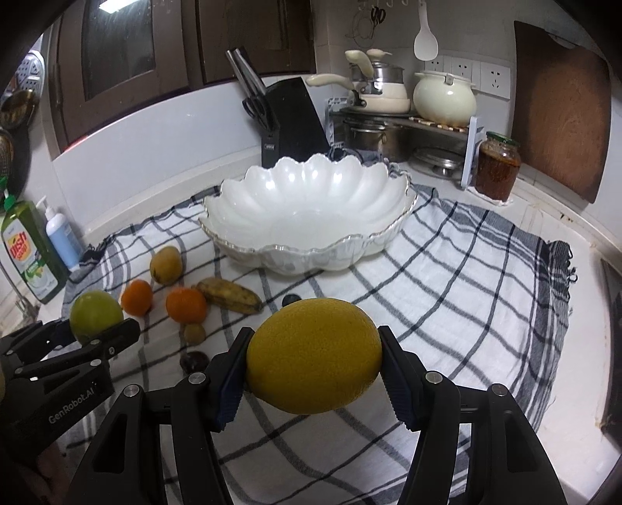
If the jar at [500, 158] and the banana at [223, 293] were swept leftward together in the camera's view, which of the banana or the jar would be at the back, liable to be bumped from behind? the jar
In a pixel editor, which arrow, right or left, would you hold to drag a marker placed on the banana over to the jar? right
